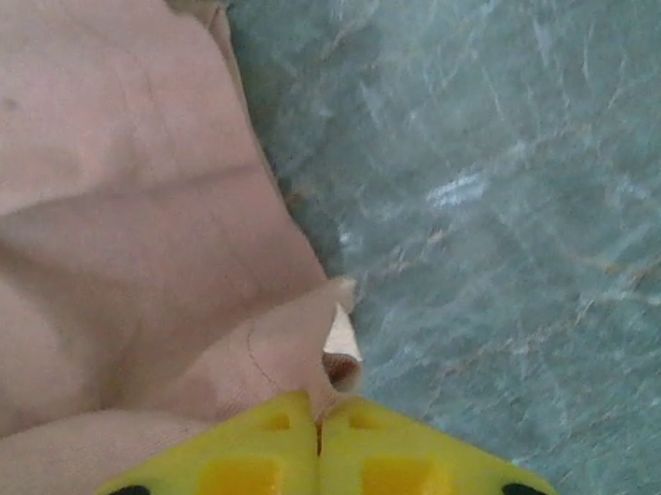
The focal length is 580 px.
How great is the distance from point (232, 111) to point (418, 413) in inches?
4.91

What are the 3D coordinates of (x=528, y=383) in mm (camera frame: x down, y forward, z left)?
(47, 204, -69)

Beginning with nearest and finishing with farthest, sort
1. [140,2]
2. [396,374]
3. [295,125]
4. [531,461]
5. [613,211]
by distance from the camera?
[140,2], [295,125], [613,211], [396,374], [531,461]

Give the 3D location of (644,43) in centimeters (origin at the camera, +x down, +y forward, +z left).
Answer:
(-5.4, 15.0, -8.3)

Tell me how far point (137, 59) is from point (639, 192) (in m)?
0.146

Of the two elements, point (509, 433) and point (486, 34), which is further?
point (509, 433)

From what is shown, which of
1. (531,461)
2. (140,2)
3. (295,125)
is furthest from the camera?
(531,461)

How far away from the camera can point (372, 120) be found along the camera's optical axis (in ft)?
0.507

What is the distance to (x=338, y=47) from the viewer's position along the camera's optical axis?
0.474ft

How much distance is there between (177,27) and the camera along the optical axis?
0.132 m

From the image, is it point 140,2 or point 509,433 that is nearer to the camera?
point 140,2

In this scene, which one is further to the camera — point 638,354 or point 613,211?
point 638,354

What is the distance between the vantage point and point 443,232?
0.567 feet

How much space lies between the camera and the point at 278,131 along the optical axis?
0.154m

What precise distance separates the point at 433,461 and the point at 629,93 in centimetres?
12.9

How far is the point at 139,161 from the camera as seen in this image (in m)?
0.146

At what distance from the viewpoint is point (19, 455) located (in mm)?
182

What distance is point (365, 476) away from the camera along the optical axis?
0.071 m

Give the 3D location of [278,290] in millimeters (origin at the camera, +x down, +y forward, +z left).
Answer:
(13, 172, 16)

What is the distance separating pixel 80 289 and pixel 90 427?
0.045 meters

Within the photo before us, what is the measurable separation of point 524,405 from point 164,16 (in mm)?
173

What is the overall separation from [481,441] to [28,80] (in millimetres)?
188

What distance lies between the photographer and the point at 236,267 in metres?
0.168
